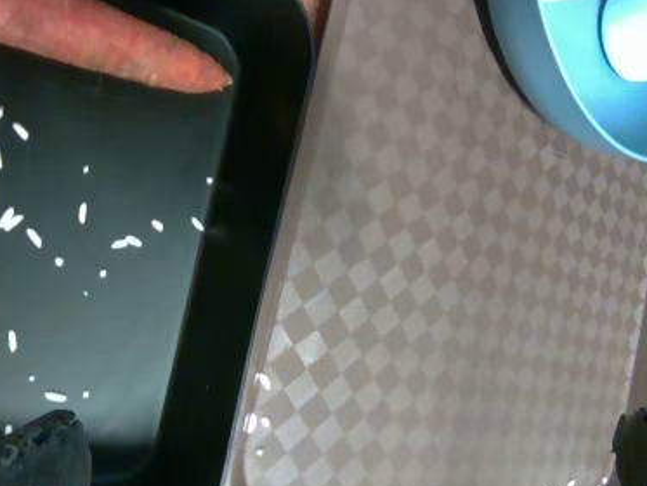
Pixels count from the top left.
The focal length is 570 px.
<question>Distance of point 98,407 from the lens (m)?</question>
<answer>0.192 m</answer>
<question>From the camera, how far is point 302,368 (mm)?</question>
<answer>233 mm</answer>
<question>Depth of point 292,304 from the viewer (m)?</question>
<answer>0.229 m</answer>
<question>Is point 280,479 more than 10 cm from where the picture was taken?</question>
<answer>yes</answer>
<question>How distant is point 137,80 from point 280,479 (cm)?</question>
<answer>16.1 cm</answer>
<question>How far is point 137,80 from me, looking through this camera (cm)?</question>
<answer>18.3 cm</answer>
